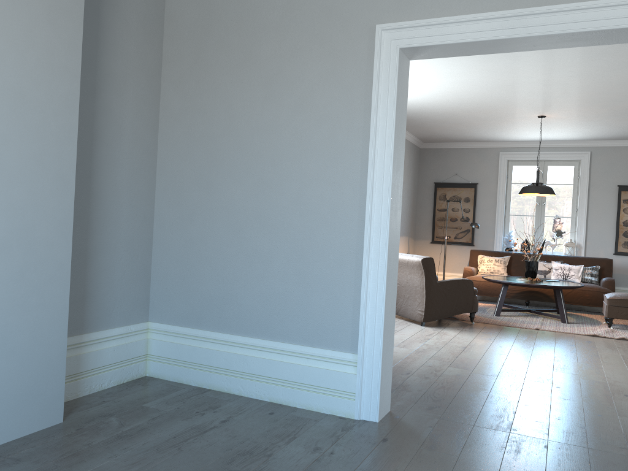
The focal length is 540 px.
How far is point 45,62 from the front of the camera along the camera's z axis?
2561 millimetres

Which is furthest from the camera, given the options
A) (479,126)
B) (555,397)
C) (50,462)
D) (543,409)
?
(479,126)

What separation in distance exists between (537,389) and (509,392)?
262mm

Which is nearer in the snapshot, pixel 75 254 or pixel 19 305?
pixel 19 305

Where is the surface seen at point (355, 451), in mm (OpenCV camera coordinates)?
(198, 1048, 2602)

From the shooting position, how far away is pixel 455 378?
13.2 ft

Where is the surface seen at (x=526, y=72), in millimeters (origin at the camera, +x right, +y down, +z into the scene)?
(2152, -1613, 5507)

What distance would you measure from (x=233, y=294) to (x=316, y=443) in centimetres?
112

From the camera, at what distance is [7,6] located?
237 centimetres

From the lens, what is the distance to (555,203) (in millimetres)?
9308

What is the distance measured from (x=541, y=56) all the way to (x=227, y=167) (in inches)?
129

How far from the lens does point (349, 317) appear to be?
3.10m

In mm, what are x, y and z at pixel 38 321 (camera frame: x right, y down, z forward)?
(-1317, 429, 2604)

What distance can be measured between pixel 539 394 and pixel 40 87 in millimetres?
3546

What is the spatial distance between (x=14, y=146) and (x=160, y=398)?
1.63 meters

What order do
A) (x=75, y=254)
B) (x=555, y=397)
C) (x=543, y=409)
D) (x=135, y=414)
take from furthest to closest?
(x=555, y=397), (x=543, y=409), (x=75, y=254), (x=135, y=414)

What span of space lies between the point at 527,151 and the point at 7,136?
8.74 meters

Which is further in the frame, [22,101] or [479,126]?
[479,126]

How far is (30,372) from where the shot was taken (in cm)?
258

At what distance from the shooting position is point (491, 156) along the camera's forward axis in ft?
31.9

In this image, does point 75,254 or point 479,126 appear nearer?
point 75,254

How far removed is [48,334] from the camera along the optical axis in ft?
8.71

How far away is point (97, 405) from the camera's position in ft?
9.96
